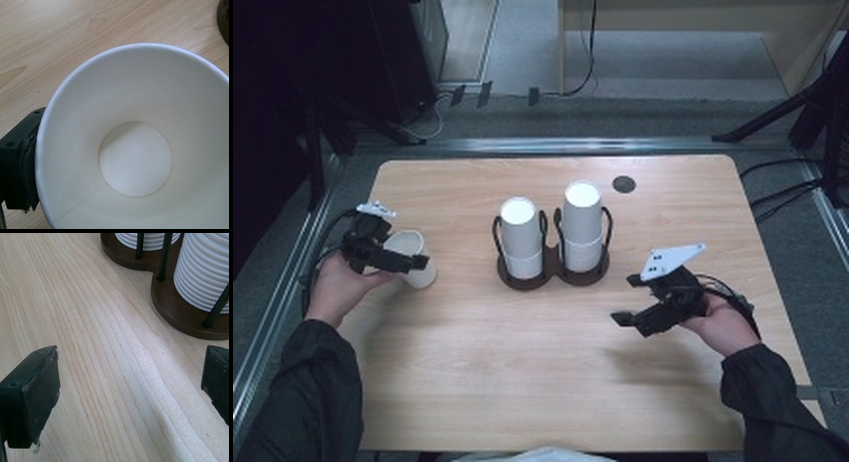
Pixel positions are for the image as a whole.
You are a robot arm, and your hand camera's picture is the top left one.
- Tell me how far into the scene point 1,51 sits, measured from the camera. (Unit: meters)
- Point 1,51 sits about 0.175 m away.
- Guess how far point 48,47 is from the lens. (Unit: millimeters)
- I'd say 180 mm.
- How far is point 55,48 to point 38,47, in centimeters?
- That's roughly 1.5 cm.
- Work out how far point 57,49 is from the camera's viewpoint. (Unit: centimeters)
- It's about 18.0 cm away.
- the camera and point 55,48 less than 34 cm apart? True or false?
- True
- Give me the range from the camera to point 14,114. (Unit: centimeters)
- 16.0 cm or so.
